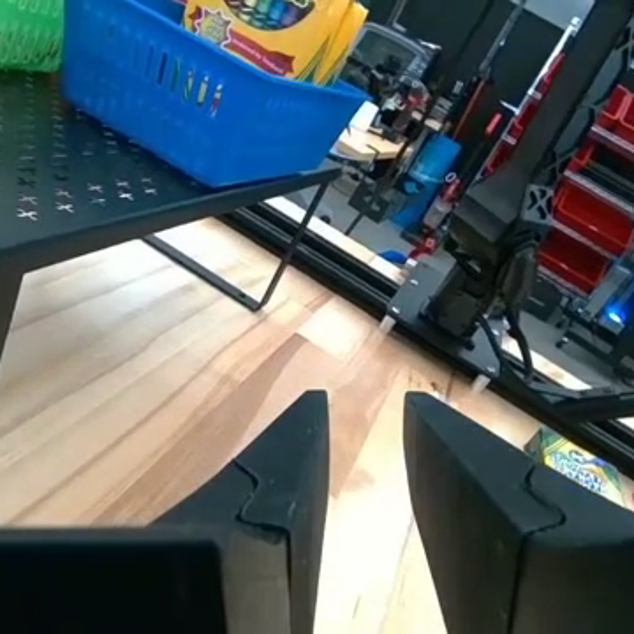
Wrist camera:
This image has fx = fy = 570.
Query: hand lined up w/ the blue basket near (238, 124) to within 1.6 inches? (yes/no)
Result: no
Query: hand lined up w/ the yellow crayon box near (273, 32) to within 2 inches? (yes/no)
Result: no
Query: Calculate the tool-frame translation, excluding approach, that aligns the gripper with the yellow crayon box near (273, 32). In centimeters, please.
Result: 3.3 centimeters to the left, 9.5 centimeters up
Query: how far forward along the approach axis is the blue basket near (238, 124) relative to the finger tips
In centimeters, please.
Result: 15.5 centimeters
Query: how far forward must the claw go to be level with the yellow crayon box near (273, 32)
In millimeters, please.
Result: 224 millimeters
